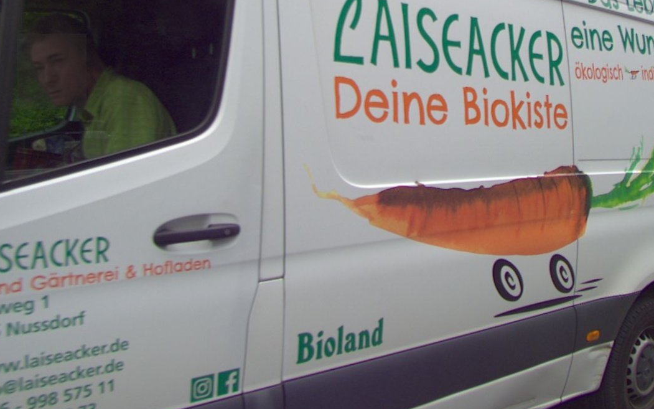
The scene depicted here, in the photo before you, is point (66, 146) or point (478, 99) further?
point (478, 99)

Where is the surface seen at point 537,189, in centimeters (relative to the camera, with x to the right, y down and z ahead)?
(88, -6, 255)

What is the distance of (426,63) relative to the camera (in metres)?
2.22

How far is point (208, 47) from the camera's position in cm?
179

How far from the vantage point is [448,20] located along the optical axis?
85.5 inches

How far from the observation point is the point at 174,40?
181 cm

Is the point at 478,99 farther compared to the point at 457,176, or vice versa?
the point at 478,99

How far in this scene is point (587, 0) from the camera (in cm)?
284

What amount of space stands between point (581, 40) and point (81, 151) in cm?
222

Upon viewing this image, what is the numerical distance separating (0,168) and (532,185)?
196 centimetres

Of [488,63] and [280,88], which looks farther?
[488,63]

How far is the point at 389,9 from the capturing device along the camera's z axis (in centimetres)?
216

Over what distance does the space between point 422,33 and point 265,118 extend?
669 millimetres

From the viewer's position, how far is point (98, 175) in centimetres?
151

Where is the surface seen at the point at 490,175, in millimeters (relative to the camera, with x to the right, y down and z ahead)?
(643, -110, 2393)

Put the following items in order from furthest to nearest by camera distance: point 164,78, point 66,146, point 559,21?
point 559,21
point 164,78
point 66,146

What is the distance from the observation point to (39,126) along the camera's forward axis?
63.2 inches

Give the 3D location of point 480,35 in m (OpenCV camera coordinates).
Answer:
(0.61, -0.64, 2.38)

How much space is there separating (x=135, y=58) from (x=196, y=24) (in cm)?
21

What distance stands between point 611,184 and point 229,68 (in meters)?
2.01

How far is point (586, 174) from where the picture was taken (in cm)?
278

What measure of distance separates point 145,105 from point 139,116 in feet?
0.95

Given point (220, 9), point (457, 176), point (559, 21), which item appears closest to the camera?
point (220, 9)
